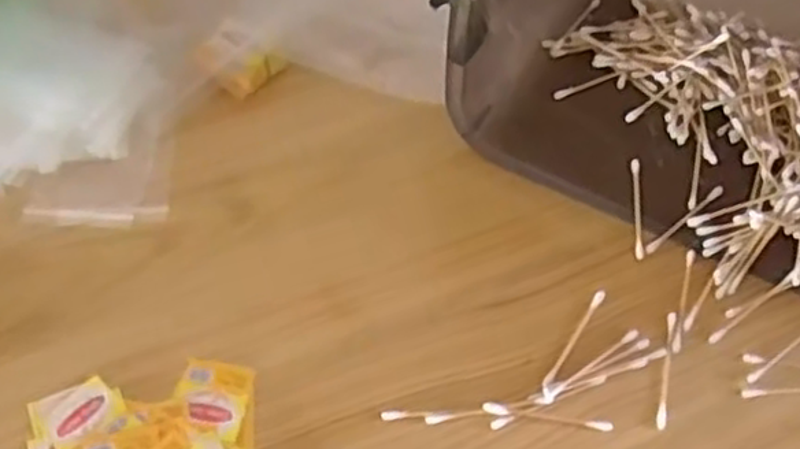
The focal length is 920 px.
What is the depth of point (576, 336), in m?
0.541
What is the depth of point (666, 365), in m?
0.536
